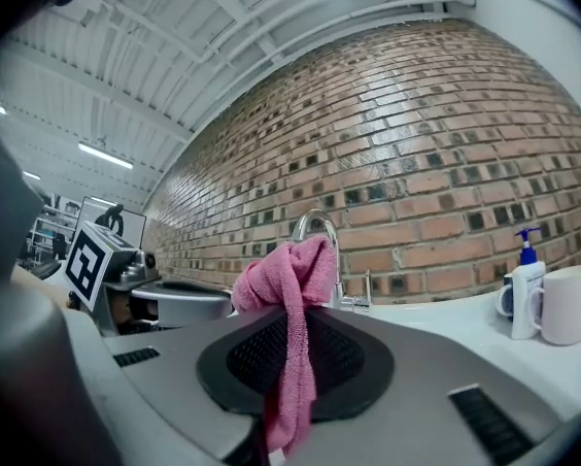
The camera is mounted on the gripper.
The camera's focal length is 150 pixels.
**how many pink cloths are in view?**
Just one.

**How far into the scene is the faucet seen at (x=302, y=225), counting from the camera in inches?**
10.3 in.

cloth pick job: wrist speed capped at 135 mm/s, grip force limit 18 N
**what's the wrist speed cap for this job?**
The wrist speed is capped at 135 mm/s.

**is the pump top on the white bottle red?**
No, it's blue.

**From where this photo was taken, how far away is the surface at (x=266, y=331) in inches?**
3.1 in.

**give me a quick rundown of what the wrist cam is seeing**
The gripper is holding up a bunched pink cloth in front of a sink area with a chrome faucet. A brick wall fills the background, with a white pump bottle and a mug on the right. On the left there's a black and white marker board and other equipment under a white ribbed ceiling.

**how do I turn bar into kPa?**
Multiply the bar value by 100 to get kPa.

